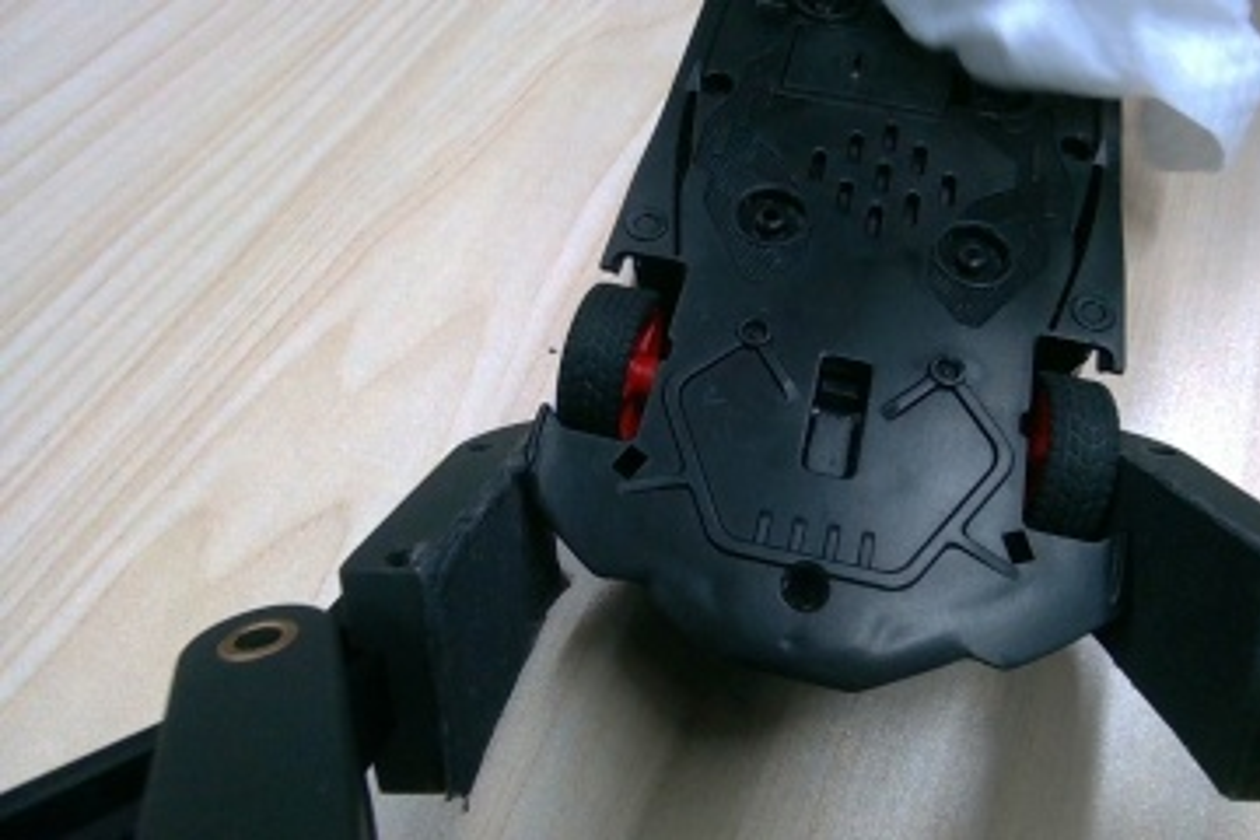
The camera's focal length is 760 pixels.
1. Depth of the red-hubbed wheels from the viewer? No need to be exact.
Around 8 centimeters.
2. How far is the toy car from where the picture was taken? No need to be exact.
Around 8 centimeters.
